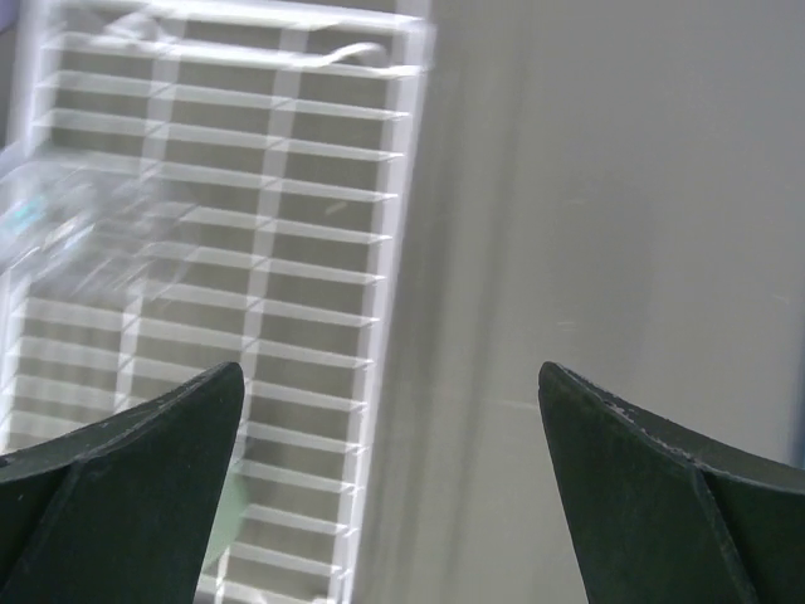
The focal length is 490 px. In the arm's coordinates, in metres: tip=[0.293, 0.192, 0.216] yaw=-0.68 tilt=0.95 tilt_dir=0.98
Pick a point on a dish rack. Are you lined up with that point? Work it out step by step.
Dish rack: at (278, 110)
Going straight down, the gripper lands at: (427, 354)
Gap right in the image ≈ -0.109 m
Gap up in the image ≈ 0.178 m
Image right, in the arm's axes = (cos(yaw), sin(yaw)) = (cos(-0.68), sin(-0.68)) = (0.778, -0.629)
Image up, in the arm's axes = (-sin(yaw), cos(yaw)) = (0.629, 0.778)
Move = gap right × image right + gap up × image up = -0.109 × (0.778, -0.629) + 0.178 × (0.629, 0.778) = (0.027, 0.207) m
Goal = tip + move = (0.293, 0.192) + (0.027, 0.207) = (0.320, 0.399) m
Distance to move = √(0.027² + 0.207²) = 0.209 m
Lined up (within 0.02 m)? 0.209 ≥ 0.02, so no
